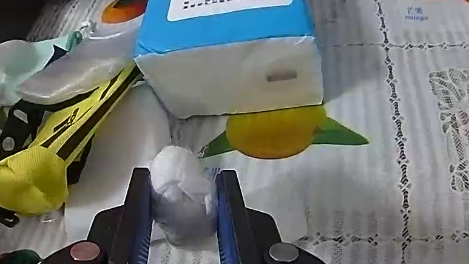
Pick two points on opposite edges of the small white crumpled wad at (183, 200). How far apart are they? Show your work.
Actual size ≈ 3.3 cm
Endpoints: (179, 145), (188, 245)
Size in the image = √((188 − 179)² + (245 − 145)²) = 100 px
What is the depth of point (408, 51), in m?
0.197
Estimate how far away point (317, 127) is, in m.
0.187
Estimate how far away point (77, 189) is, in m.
0.162
